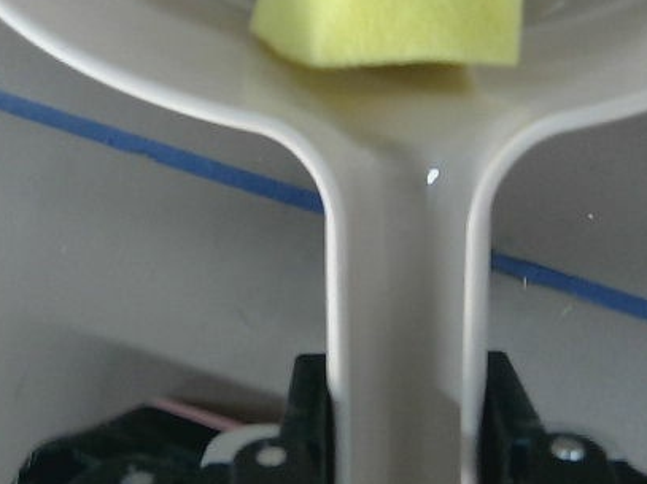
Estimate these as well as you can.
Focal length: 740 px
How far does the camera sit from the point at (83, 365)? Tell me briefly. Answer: About 390 millimetres from the camera.
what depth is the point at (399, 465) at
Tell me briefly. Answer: 158 millimetres, roughly.
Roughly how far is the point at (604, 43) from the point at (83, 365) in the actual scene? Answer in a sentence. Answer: I get 309 millimetres.
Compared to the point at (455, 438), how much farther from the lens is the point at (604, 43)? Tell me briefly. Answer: 25 millimetres farther.
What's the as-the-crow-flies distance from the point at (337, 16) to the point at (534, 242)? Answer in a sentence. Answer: They're about 214 millimetres apart.
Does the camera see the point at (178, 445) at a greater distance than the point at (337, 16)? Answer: Yep
